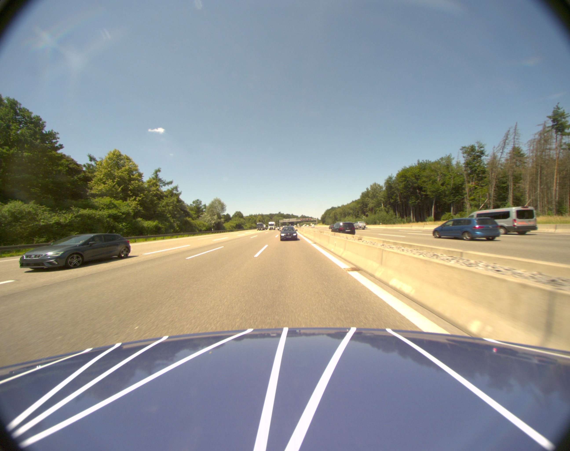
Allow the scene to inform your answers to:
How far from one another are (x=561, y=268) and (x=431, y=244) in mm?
7259

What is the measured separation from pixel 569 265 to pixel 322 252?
29.0 feet

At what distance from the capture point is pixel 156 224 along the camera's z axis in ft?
121

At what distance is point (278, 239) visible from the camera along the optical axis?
2360 centimetres

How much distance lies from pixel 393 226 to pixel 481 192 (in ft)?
103

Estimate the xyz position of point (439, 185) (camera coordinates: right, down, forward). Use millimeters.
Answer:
(51963, -14433, 68030)

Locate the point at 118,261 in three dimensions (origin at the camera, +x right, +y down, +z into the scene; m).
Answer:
(-9.16, 1.83, 10.96)

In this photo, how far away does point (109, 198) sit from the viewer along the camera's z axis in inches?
1313

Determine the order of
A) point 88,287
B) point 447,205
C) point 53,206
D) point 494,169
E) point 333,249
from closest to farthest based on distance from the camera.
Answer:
point 88,287 < point 333,249 < point 53,206 < point 494,169 < point 447,205

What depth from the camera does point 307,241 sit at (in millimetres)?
19397

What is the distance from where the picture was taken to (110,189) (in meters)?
34.2

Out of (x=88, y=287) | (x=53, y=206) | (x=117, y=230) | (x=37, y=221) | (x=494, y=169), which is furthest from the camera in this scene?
(x=494, y=169)

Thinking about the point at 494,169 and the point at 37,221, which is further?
the point at 494,169

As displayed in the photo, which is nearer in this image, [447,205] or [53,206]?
[53,206]

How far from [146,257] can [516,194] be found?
9941 centimetres

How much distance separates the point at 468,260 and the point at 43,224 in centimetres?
3342

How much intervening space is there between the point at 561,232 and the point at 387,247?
75.9 ft

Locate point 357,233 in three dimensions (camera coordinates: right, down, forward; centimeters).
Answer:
(641, 51, 1793)

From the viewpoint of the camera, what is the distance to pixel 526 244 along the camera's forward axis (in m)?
11.8

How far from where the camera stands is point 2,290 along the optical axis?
19.8ft

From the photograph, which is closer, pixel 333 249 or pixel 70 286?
pixel 70 286

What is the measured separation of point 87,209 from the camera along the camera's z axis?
26066mm

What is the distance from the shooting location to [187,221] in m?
48.5
